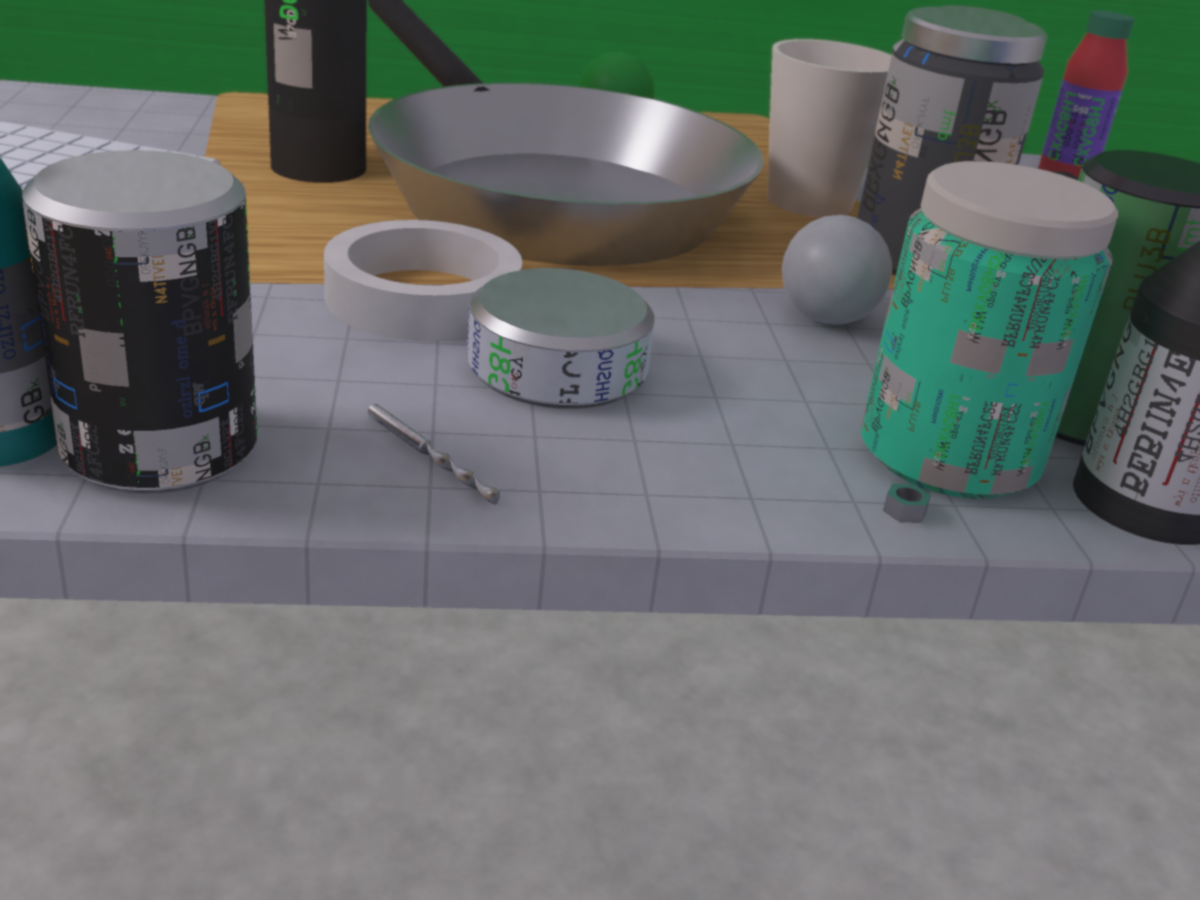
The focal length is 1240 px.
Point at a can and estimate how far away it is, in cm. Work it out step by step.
Position in the image: (559, 337)
Edges: (468, 329), (650, 347)
Apparent size = √((650 - 468)² + (347 - 329)²) = 183 px
Real size ≈ 8.2 cm
Depth = focal length · real size / apparent size = 1240 · 8.2 / 183 = 55.6 cm
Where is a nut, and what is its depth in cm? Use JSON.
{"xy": [906, 503], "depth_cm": 49.5}
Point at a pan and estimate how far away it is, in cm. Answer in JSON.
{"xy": [557, 161], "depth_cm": 84.4}
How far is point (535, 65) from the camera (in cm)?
381.9
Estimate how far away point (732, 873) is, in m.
1.461
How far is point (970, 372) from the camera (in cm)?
48.6
